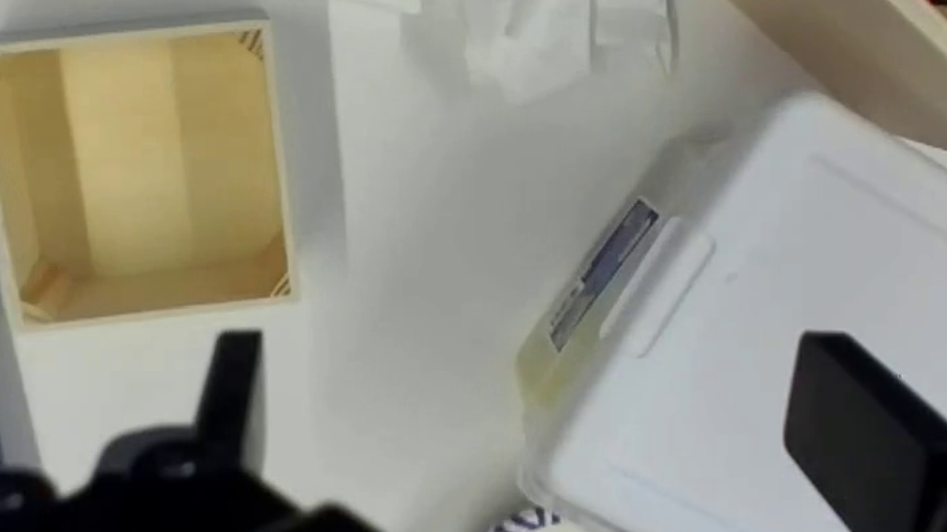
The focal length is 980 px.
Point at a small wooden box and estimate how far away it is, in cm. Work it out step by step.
Location: (129, 178)
Edge pixels: (113, 25), (143, 312)
Size in pixels = √((143 - 113)² + (312 - 25)²) = 289 px
Physical size ≈ 13.5 cm
Distance from the camera = focal length × physical size / size in pixels = 980 × 13.5 / 289 = 45.8 cm
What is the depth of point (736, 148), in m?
0.408
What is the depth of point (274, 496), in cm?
11.0
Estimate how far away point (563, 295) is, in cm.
53.1
